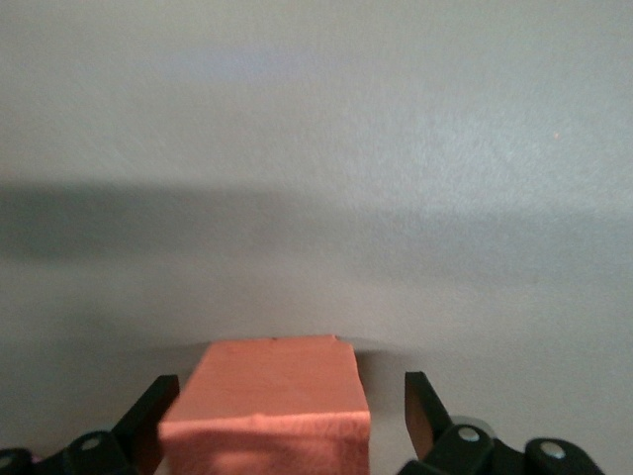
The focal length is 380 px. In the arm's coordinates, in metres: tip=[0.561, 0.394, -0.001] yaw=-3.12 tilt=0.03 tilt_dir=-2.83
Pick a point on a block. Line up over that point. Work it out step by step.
Block: at (267, 406)
Going straight down, the gripper lands at: (293, 378)
Error right in the picture: about -0.006 m
Error up in the picture: about 0.016 m, ignoring height (the point only appears below the landing spot because of the viewpoint)
Picture right, in the arm's axes = (cos(yaw), sin(yaw)) = (cos(-3.12), sin(-3.12)) = (-1.000, -0.022)
Picture up, in the arm's axes = (-sin(yaw), cos(yaw)) = (0.022, -1.000)
Move = error right * picture right + error up * picture up = -0.006 * (-1.000, -0.022) + 0.016 * (0.022, -1.000) = (0.006, -0.016) m
New position = tip + move = (0.561, 0.394) + (0.006, -0.016) = (0.567, 0.378) m
Length of the move = sqrt(0.006^2 + (-0.016)^2) = 0.017 m
Lined up already (within 0.02 m)? 0.017 < 0.02, so yes
